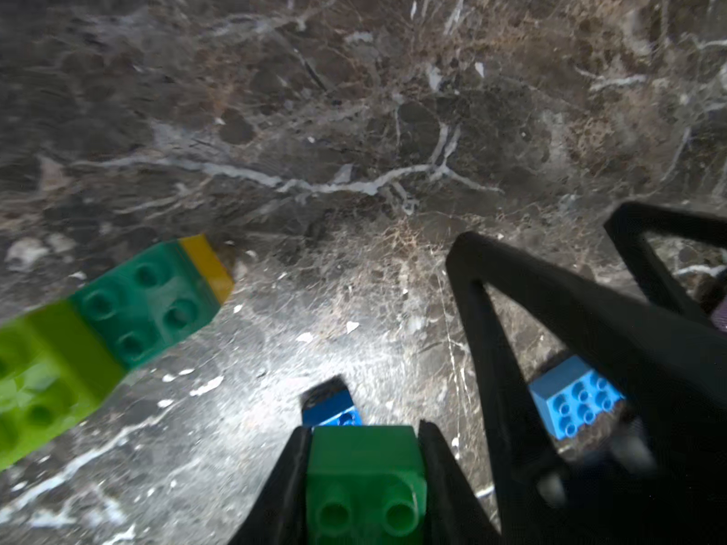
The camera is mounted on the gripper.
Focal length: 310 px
estimated depth of the green lego brick near (x=366, y=477): 7.1 centimetres.
estimated 3D distance, the green lego brick near (x=366, y=477) to the surface at (x=107, y=162): 17.1 centimetres.
the surface at (x=40, y=173) range from camera: 13.7 centimetres.
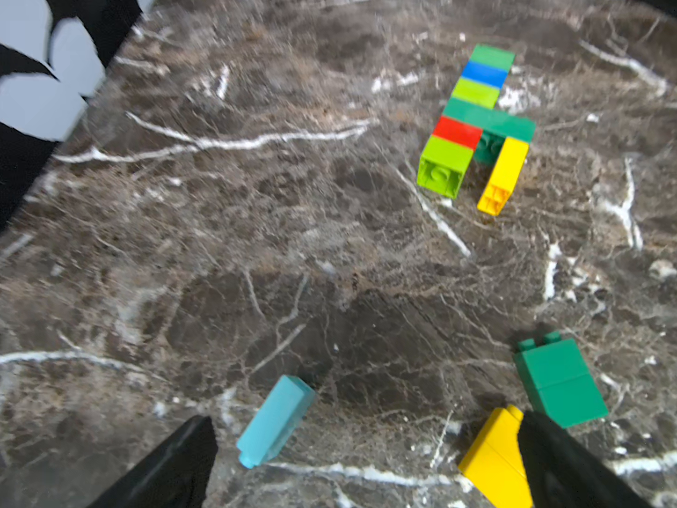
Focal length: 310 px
estimated depth of the dark green brick near (x=560, y=390): 16.3 centimetres.
estimated 3D distance, the surface at (x=496, y=449) to the dark green brick near (x=560, y=390): 4.7 centimetres.
the surface at (x=577, y=143) range from camera: 23.3 centimetres.
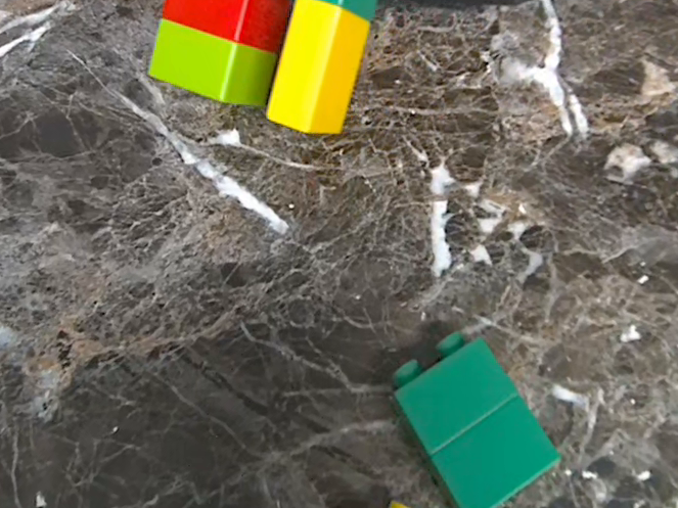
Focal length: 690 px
estimated depth of the loose dark green studded brick near (x=472, y=426): 20.1 centimetres.
estimated 3D distance, the loose dark green studded brick near (x=472, y=426) to the surface at (x=514, y=351): 3.4 centimetres.
the surface at (x=74, y=433) range from camera: 22.0 centimetres.
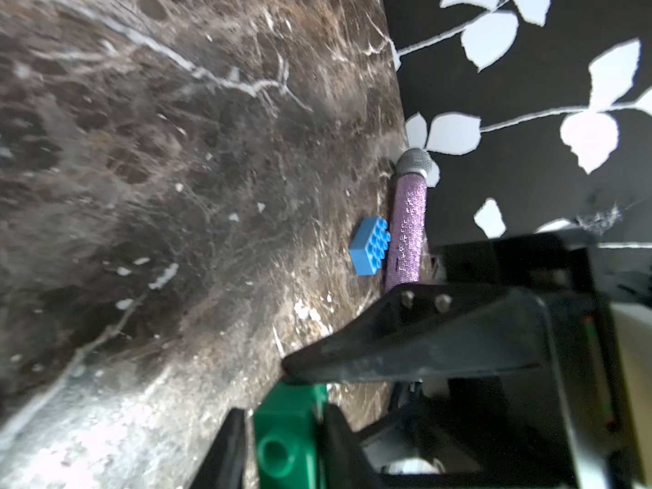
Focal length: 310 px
estimated depth of the blue brick near (x=370, y=244): 32.9 centimetres.
estimated 3D distance, the surface at (x=409, y=83) to the blue brick near (x=370, y=244): 43.4 centimetres.
the surface at (x=409, y=83) range from camera: 62.9 centimetres.
